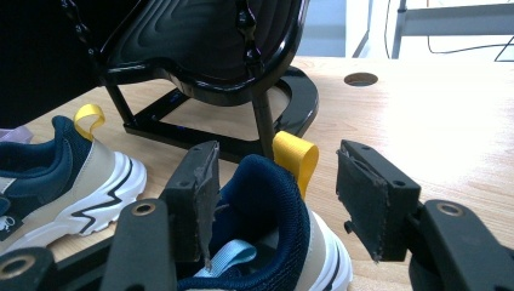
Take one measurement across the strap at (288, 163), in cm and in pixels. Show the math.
True span ≈ 2.2 cm
Edges: (274, 158), (313, 172)
Span in the image = √((313 − 274)² + (172 − 158)²) = 41 px
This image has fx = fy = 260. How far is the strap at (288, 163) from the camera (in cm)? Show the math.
Depth = focal length × true span / span in the image = 260 × 2.2 / 41 = 14.0 cm
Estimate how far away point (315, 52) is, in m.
1.739
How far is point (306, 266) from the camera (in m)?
0.136
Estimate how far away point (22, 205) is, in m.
0.216
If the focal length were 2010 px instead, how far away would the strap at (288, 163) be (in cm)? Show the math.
Depth = focal length × true span / span in the image = 2010 × 2.2 / 41 = 107.9 cm
